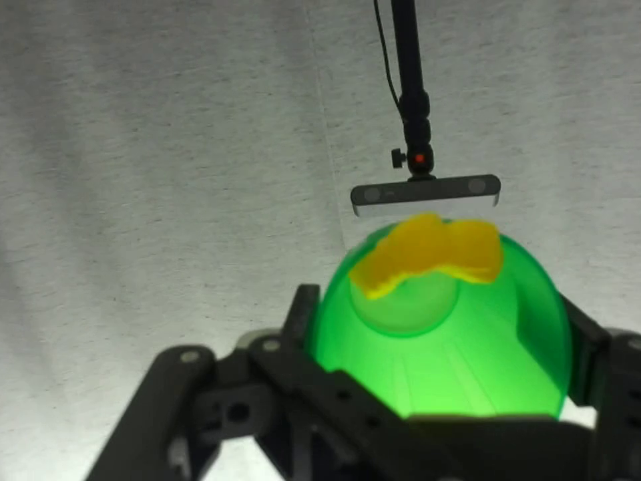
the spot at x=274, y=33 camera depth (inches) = 37
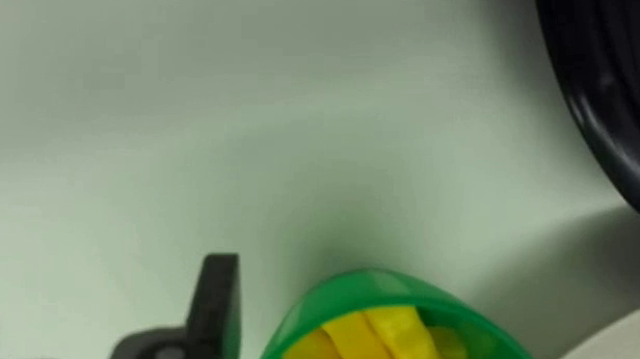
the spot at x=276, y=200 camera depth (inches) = 10
